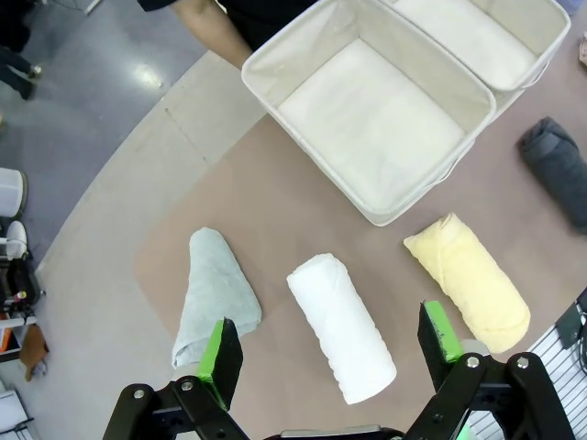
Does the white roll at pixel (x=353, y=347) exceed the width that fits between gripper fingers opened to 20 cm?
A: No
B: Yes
A: No

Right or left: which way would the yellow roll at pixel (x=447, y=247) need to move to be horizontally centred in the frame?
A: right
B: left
B: left

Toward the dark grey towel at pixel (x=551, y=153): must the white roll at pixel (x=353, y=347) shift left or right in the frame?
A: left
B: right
B: right

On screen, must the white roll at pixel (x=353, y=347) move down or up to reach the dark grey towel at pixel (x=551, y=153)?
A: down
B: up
B: up

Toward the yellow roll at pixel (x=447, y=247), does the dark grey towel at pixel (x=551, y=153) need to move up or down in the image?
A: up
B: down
B: down

